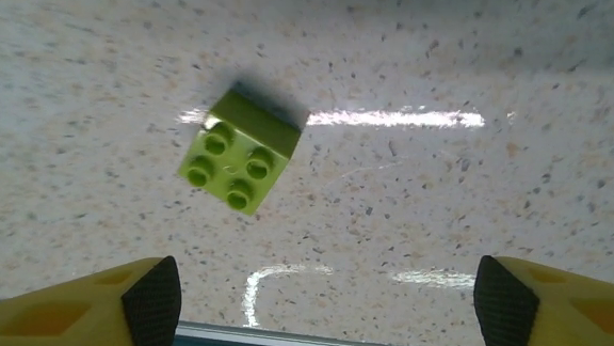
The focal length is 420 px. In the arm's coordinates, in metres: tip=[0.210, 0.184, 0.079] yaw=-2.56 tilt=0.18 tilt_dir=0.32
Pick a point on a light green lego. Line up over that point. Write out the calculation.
Light green lego: at (240, 153)
Going straight down, the gripper lands at: (358, 143)
Offset right in the image ≈ -0.038 m
Offset up in the image ≈ 0.004 m
Image right, in the arm's axes = (cos(yaw), sin(yaw)) = (cos(-2.56), sin(-2.56)) = (-0.836, -0.549)
Image up, in the arm's axes = (-sin(yaw), cos(yaw)) = (0.549, -0.836)
Move = offset right × image right + offset up × image up = -0.038 × (-0.836, -0.549) + 0.004 × (0.549, -0.836) = (0.034, 0.018) m
New position = tip + move = (0.210, 0.184) + (0.034, 0.018) = (0.244, 0.202) m
Distance to move = √(0.034² + 0.018²) = 0.038 m
Lined up to begin with (within 0.02 m)? 0.038 ≥ 0.02, so no
